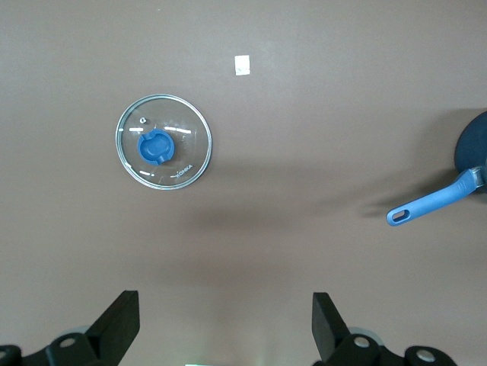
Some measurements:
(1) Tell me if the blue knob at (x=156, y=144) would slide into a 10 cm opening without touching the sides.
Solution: Yes
